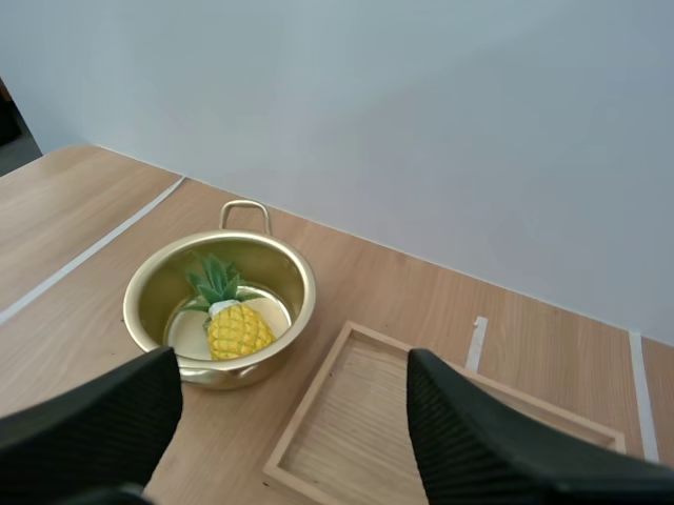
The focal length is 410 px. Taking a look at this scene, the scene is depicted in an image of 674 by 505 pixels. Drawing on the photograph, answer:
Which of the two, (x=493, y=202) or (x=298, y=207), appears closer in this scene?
(x=493, y=202)

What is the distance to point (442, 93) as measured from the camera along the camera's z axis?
1.249 ft

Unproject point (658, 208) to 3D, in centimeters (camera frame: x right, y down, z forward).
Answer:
(28.8, -4.3, 36.7)

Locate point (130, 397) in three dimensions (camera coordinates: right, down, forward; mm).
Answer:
(-46, 31, 90)

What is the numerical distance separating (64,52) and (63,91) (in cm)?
7.0

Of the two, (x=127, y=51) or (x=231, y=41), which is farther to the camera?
(x=127, y=51)

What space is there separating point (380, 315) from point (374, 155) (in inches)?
6.97

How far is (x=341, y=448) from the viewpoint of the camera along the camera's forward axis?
33.6 cm

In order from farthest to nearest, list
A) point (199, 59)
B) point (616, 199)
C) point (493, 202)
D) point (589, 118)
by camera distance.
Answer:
point (199, 59), point (493, 202), point (616, 199), point (589, 118)

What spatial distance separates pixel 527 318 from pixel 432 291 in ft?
0.360

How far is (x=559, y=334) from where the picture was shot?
1.484 feet

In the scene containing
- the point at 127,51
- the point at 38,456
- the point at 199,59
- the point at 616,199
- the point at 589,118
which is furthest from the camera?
the point at 127,51

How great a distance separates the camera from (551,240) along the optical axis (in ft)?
1.414

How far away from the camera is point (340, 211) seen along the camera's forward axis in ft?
1.733

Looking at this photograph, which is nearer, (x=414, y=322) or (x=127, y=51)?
(x=414, y=322)

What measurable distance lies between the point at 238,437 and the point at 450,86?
36.2 centimetres

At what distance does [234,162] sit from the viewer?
1.804ft

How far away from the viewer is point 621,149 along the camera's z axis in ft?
1.145

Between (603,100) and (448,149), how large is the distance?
0.136 meters

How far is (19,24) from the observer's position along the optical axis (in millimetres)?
547

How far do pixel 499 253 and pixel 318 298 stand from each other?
0.213 m

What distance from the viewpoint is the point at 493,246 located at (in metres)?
0.466

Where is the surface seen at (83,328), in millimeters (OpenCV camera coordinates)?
(-256, 73, 407)
